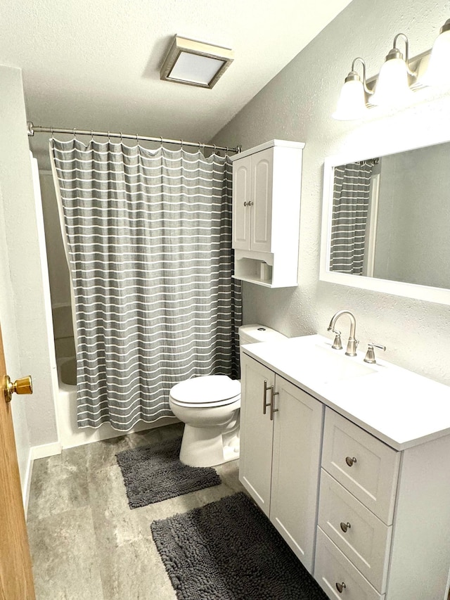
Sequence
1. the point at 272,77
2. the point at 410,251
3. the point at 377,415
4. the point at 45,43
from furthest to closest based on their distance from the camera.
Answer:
the point at 272,77 → the point at 45,43 → the point at 410,251 → the point at 377,415

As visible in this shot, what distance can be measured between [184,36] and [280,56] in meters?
0.59

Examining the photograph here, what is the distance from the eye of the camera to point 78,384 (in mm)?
2311

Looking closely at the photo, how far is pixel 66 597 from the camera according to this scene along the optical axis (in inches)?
55.3

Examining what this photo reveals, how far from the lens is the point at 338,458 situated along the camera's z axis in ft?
3.92

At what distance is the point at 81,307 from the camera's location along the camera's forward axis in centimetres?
226

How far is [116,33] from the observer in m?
1.71

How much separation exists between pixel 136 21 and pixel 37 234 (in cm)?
121

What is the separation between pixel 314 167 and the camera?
197cm

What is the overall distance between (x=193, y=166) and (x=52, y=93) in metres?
0.93

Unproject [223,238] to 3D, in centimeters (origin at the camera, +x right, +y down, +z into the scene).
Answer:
(-1, -45, 263)

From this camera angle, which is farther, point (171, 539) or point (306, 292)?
point (306, 292)

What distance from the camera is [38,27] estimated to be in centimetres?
163

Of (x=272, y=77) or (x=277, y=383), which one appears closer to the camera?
(x=277, y=383)

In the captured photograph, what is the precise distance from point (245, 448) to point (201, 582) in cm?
56

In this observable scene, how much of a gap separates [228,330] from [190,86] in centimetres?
165

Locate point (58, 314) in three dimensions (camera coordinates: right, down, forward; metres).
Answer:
(-1.42, 0.13, 3.04)

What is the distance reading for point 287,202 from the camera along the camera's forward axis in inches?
80.7

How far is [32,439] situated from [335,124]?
8.30 feet

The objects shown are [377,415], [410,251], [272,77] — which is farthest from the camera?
[272,77]

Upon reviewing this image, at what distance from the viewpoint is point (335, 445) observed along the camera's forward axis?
121 cm

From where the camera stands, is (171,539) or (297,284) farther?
(297,284)

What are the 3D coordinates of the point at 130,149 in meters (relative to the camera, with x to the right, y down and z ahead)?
(-0.58, -0.93, 2.21)
